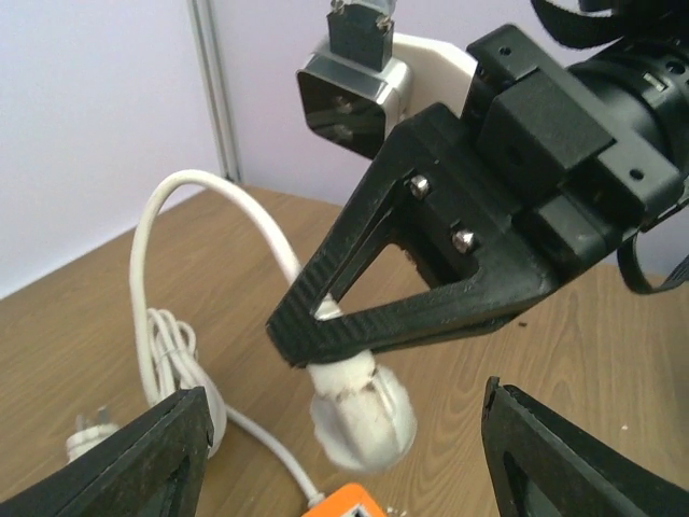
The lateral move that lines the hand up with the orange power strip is 0.4 cm right.
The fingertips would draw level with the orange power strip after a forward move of 9.6 cm.
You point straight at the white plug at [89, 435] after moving 18.1 cm left and 16.7 cm down.
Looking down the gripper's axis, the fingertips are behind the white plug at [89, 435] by 14.5 cm.
